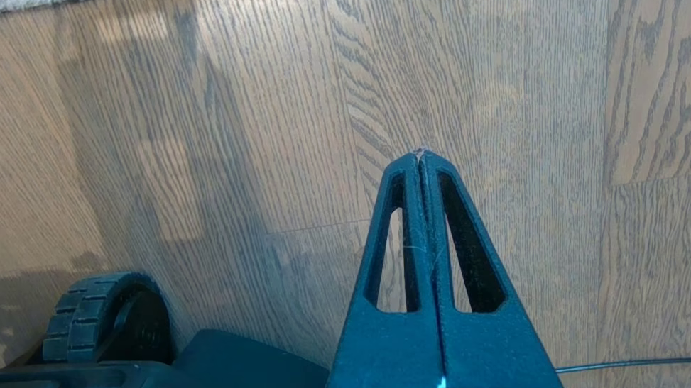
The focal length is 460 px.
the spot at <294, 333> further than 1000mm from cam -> nope
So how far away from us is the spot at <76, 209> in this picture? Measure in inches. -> approx. 21.3in
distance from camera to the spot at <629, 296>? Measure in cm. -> approx. 51.2cm
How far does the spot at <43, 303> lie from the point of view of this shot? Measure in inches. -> approx. 23.8in
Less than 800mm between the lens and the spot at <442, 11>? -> yep
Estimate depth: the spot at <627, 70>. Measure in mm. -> approx. 410mm
